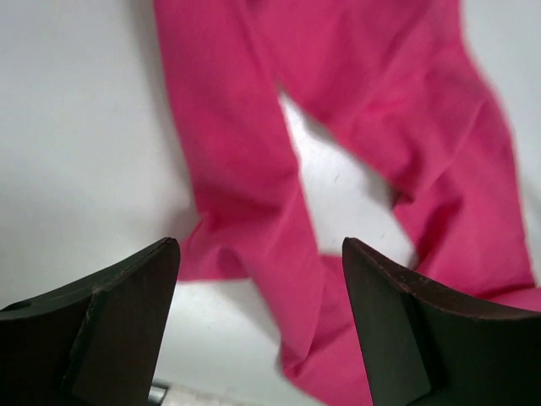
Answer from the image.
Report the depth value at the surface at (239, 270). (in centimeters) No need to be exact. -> 30 cm.
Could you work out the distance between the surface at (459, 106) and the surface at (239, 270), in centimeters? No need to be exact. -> 34 cm.
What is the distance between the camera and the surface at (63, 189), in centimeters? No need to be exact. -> 26 cm.
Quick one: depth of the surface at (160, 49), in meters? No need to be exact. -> 0.26 m.
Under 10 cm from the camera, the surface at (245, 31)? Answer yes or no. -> No.
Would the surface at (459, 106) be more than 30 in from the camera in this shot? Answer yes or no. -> No.
